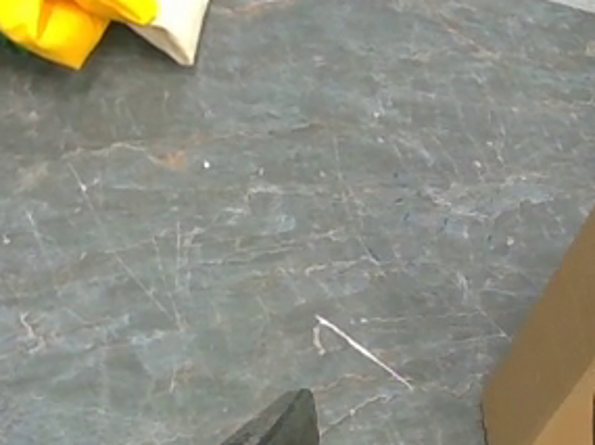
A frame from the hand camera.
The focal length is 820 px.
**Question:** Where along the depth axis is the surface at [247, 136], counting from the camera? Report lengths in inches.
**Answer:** about 21 inches

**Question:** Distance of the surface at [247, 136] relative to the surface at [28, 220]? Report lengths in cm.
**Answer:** about 14 centimeters

